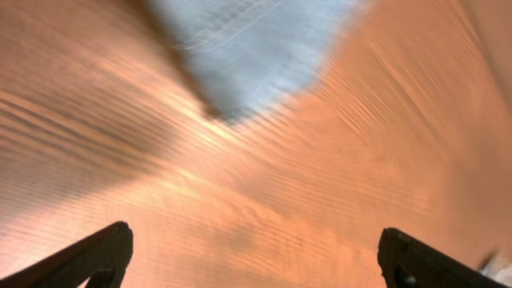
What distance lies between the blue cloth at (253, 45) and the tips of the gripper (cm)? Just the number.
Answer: 16.5
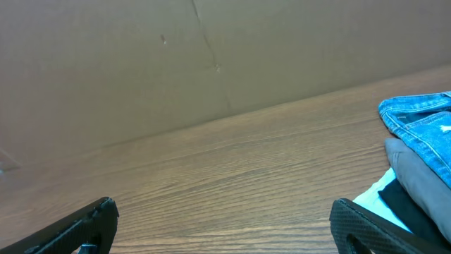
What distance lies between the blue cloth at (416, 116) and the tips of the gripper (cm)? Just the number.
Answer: 42.8
